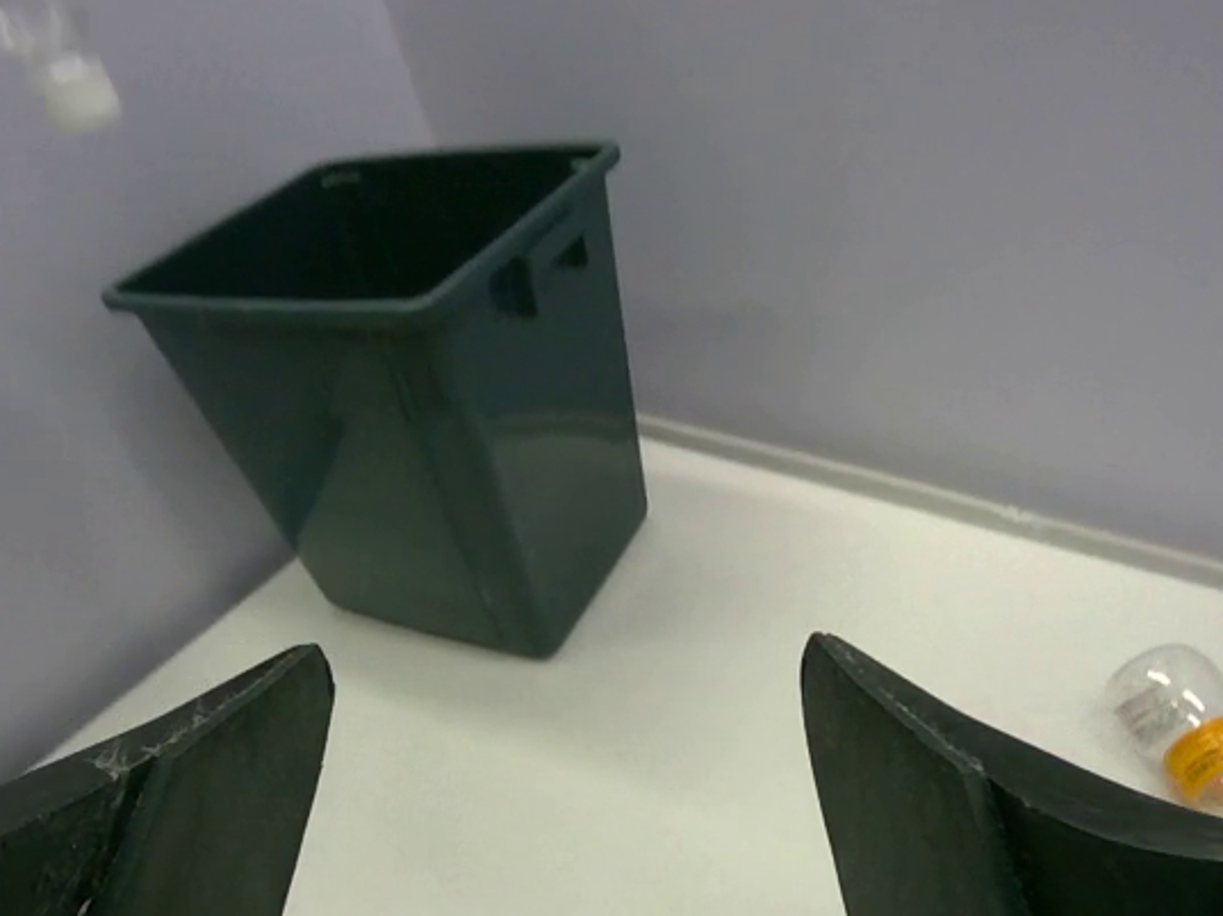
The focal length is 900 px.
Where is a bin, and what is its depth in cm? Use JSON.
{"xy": [424, 411], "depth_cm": 57.2}
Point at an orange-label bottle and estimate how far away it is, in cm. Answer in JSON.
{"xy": [1201, 737], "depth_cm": 51.5}
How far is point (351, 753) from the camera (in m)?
0.720
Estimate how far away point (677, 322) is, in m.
0.908
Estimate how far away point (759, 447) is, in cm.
92.1
